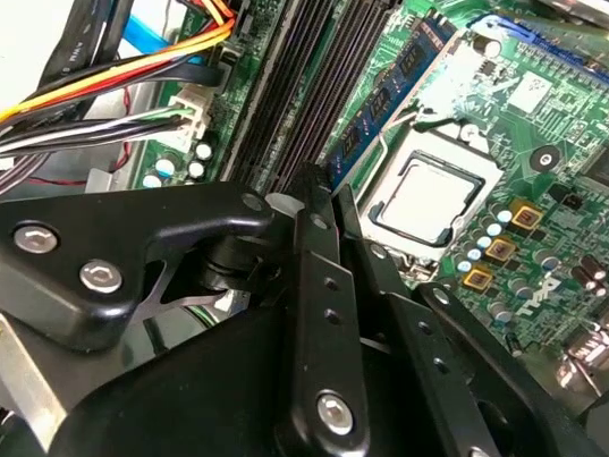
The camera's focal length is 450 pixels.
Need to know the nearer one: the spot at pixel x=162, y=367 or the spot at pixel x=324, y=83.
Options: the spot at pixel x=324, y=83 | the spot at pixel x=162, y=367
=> the spot at pixel x=162, y=367
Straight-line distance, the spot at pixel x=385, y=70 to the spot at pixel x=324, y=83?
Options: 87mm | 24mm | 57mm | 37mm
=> 24mm
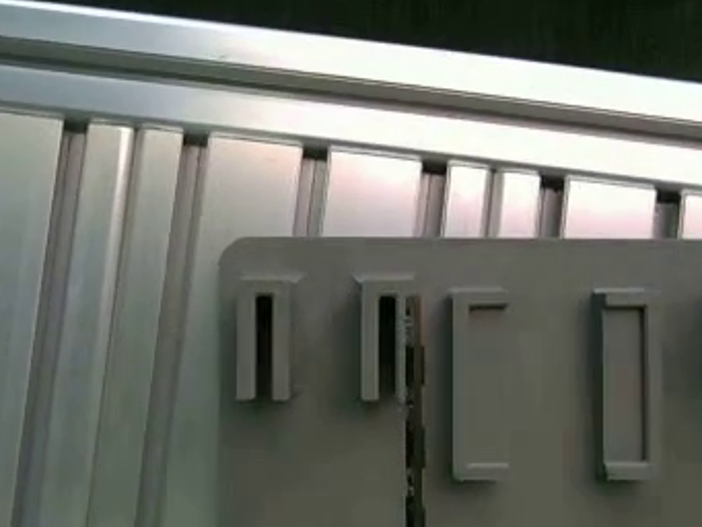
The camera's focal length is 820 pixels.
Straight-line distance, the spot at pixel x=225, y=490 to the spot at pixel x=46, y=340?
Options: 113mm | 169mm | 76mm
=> 76mm
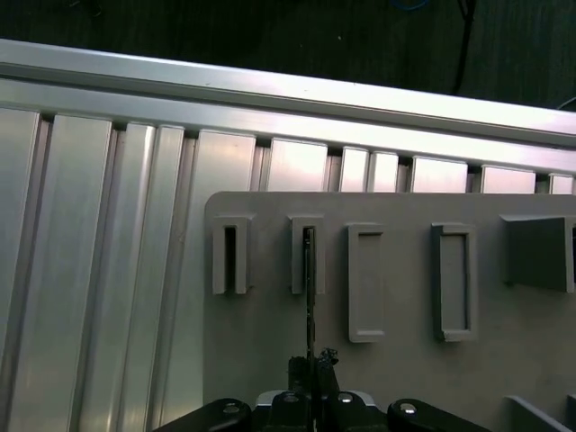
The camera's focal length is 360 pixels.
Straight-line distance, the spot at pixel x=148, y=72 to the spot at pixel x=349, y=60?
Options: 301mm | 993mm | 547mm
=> 993mm
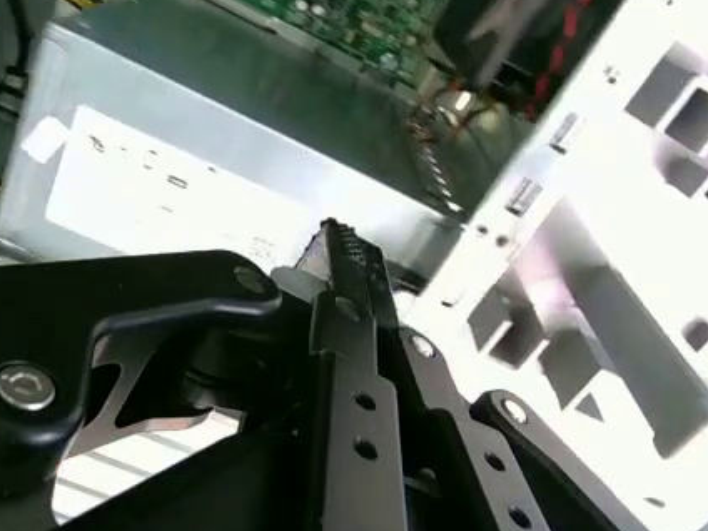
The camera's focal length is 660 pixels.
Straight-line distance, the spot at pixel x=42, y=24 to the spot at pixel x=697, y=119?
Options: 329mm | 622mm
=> 329mm
